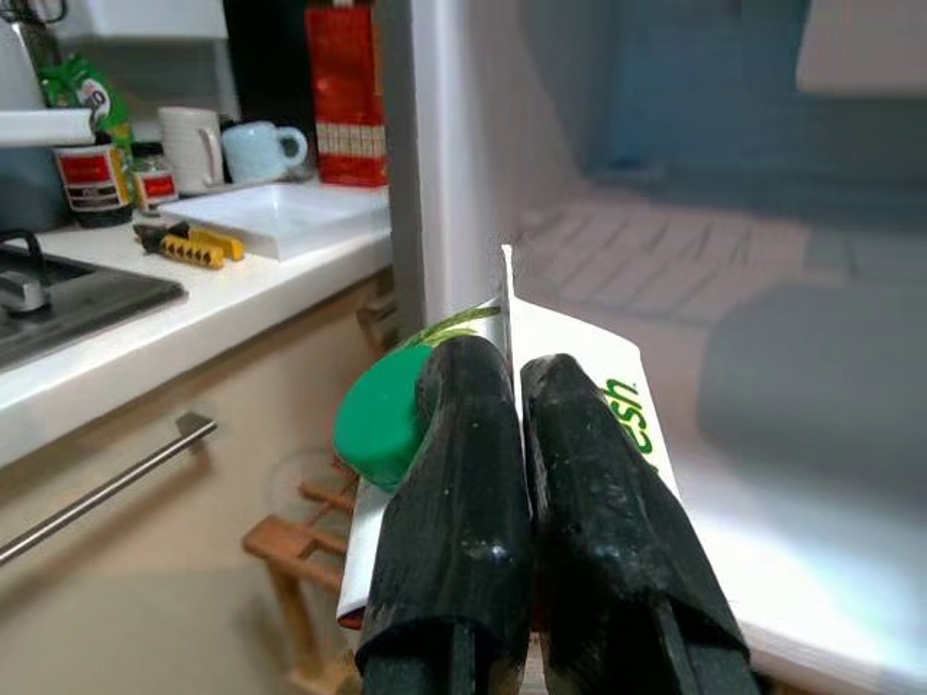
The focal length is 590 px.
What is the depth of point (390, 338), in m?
0.69
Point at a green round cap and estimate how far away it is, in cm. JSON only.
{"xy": [378, 433], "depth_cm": 10.4}
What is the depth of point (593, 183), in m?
0.51
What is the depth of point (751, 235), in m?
0.43
